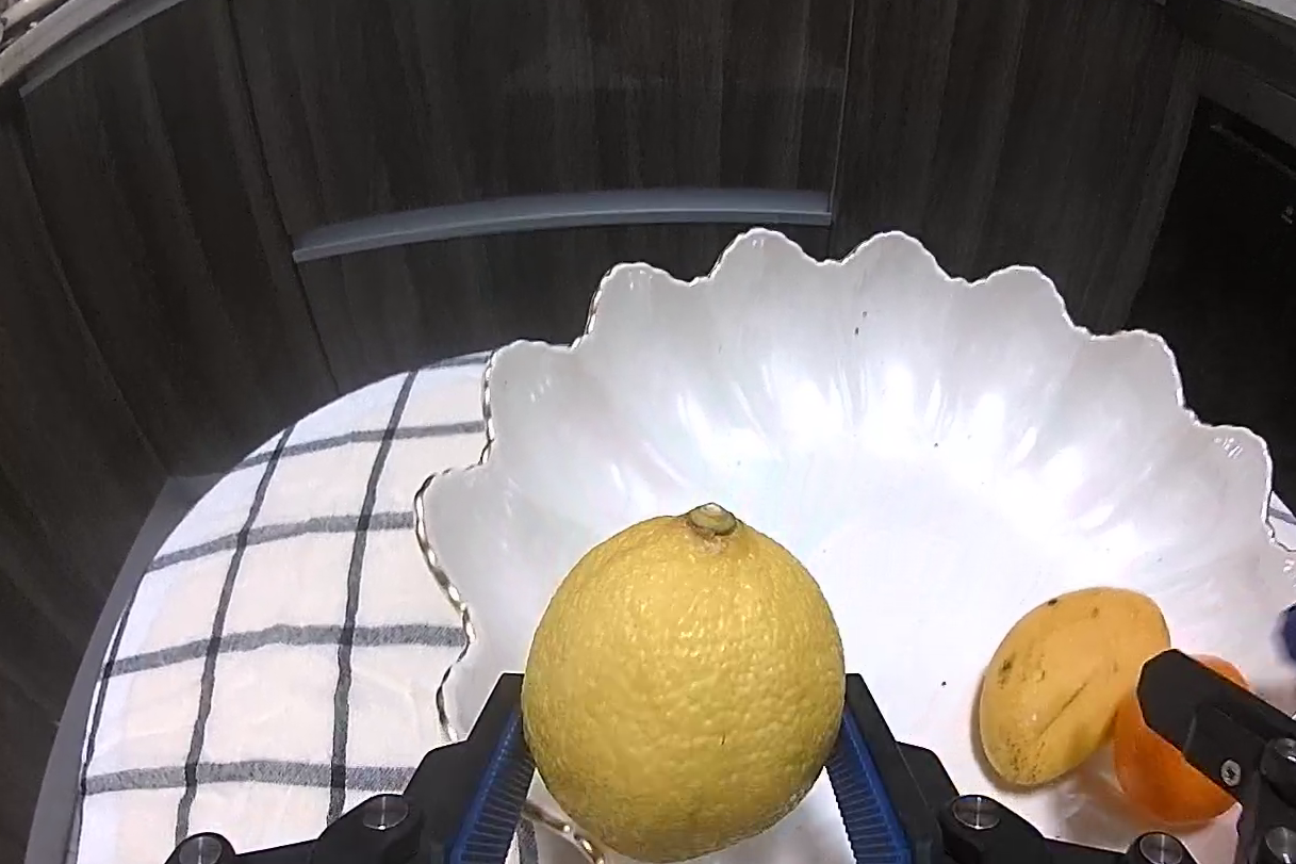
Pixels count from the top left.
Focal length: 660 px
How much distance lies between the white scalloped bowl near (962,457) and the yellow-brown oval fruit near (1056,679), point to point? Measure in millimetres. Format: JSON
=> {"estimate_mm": 123}
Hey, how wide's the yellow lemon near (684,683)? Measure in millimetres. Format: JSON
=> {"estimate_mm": 49}
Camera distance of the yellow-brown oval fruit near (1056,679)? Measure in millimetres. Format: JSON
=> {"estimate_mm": 158}
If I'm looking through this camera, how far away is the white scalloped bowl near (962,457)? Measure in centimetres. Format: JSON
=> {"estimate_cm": 25.8}
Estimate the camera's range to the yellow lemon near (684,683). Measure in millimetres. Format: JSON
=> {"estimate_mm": 80}
